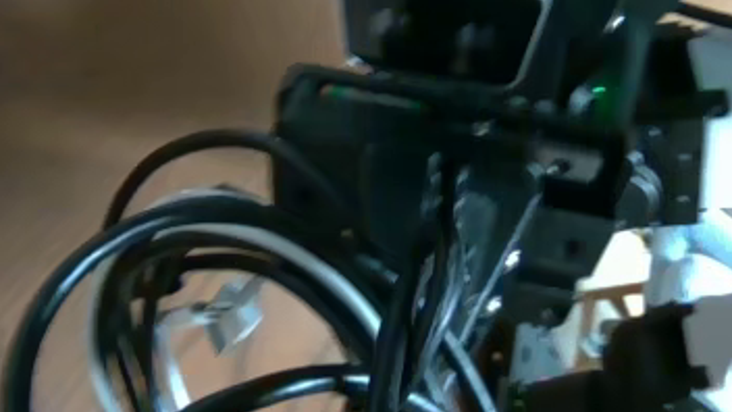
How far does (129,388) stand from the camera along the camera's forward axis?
16.1cm

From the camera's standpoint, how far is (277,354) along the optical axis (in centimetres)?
36.4

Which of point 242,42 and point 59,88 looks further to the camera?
point 242,42

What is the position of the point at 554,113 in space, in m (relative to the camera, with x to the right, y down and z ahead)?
(0.051, -0.025, 0.184)

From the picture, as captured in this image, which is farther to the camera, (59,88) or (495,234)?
(59,88)

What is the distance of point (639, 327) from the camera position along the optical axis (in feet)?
1.359

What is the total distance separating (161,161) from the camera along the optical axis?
0.315 meters

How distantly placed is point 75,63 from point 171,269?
206mm

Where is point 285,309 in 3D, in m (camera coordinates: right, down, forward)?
(-0.045, 0.058, 0.383)

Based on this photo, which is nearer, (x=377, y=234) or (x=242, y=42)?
(x=377, y=234)

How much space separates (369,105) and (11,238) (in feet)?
0.589

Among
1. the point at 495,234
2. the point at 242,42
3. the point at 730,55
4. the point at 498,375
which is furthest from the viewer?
the point at 498,375

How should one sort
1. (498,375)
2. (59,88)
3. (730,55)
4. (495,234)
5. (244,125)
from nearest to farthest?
(495,234) < (730,55) < (59,88) < (244,125) < (498,375)

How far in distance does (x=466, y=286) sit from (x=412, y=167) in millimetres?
33

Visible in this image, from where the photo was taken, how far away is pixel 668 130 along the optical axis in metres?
0.249

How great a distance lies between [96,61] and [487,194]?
0.836 feet

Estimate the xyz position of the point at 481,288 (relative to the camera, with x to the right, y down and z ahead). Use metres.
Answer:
(0.027, 0.019, 0.158)

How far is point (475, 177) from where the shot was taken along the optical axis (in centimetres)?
16.6

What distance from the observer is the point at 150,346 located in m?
0.163

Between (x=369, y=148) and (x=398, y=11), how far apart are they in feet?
0.125

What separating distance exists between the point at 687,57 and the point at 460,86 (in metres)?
0.135

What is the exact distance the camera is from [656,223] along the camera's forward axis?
271 millimetres

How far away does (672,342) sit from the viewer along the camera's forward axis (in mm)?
392
